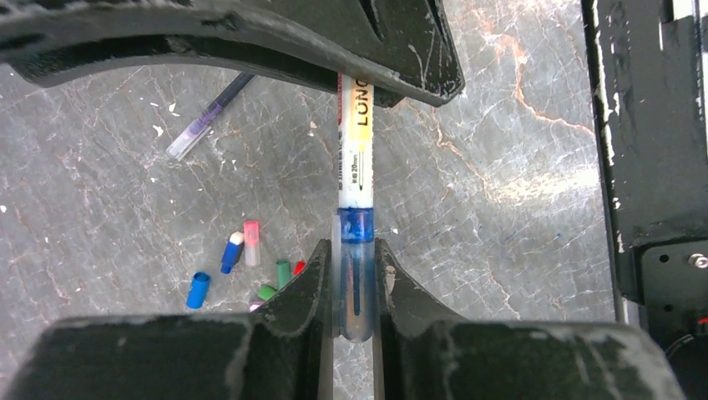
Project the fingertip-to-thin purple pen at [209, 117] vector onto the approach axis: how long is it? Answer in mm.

166 millimeters

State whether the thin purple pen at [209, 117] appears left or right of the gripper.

left

